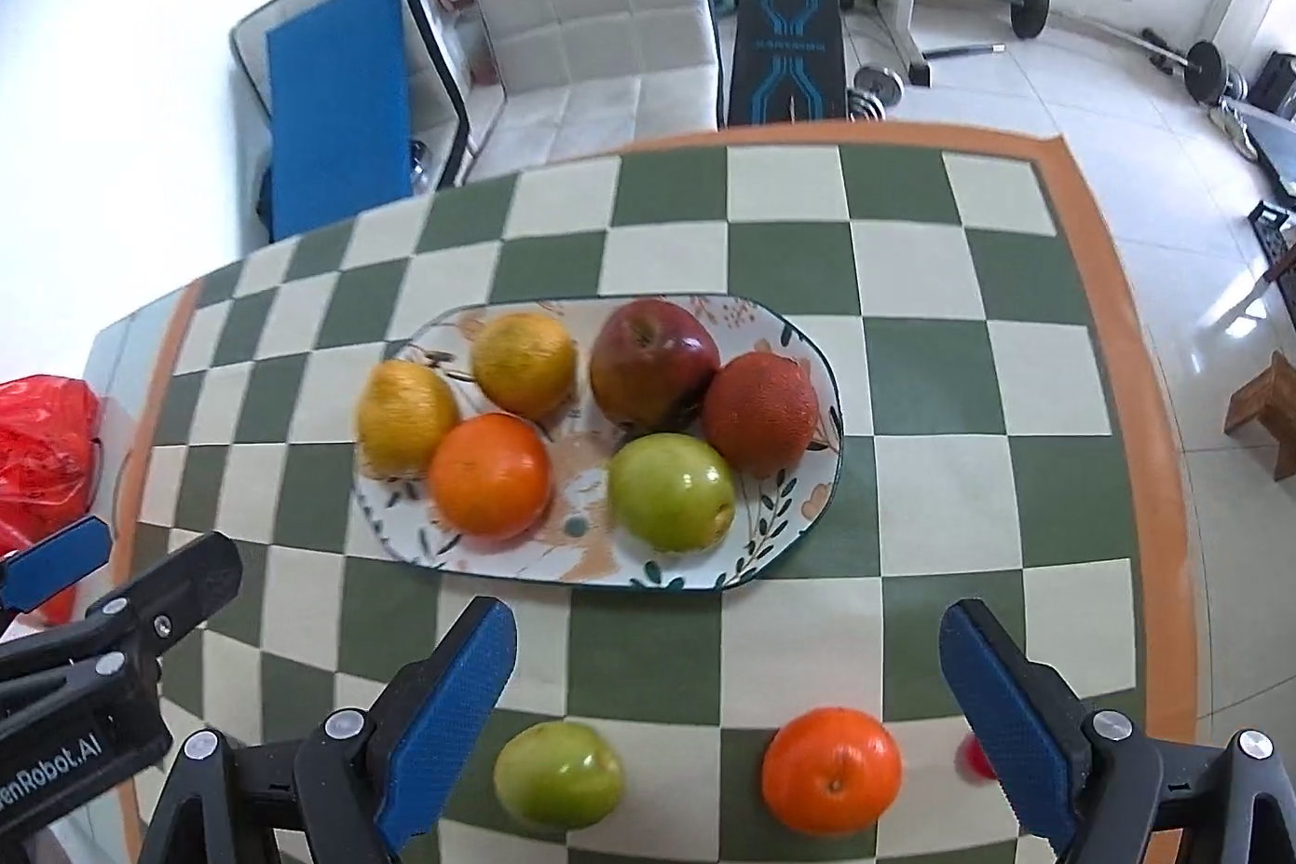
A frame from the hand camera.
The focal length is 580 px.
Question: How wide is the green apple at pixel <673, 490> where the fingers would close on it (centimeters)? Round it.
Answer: 6 cm

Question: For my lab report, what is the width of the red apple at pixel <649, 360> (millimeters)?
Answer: 57 mm

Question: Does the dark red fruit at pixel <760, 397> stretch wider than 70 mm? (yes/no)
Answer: no

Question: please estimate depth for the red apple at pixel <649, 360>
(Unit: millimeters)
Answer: 255 mm

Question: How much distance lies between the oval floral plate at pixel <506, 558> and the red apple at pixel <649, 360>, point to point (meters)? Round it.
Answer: 0.12 m

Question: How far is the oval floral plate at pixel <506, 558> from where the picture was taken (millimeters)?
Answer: 272 mm

